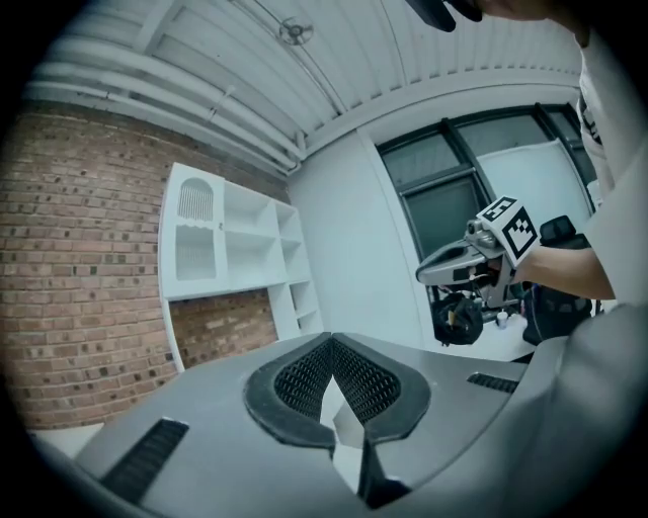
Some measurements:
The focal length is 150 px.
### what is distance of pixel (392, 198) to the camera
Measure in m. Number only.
1.27

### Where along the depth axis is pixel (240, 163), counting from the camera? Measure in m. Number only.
1.28

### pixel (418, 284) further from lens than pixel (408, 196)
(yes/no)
No.

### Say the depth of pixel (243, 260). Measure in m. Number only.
1.04

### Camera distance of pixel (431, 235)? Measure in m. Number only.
1.43

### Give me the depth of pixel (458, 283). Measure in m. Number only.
0.19

